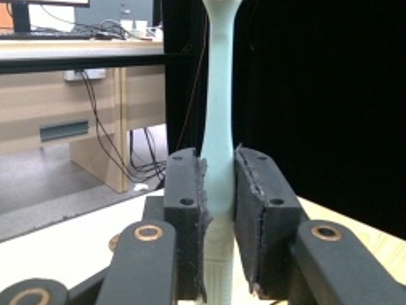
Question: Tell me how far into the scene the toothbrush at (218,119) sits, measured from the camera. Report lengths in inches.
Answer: Looking through the camera, the toothbrush at (218,119) is about 3.8 in away.

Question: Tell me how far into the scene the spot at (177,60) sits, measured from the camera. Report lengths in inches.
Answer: Looking through the camera, the spot at (177,60) is about 52.1 in away.

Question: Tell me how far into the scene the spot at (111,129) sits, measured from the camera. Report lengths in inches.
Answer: Looking through the camera, the spot at (111,129) is about 61.8 in away.

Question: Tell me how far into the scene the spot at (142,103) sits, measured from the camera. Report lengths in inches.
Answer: Looking through the camera, the spot at (142,103) is about 64.5 in away.

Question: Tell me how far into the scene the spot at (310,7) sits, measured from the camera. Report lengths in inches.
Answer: Looking through the camera, the spot at (310,7) is about 40.2 in away.

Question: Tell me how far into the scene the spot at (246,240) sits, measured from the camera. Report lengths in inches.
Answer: Looking through the camera, the spot at (246,240) is about 3.5 in away.

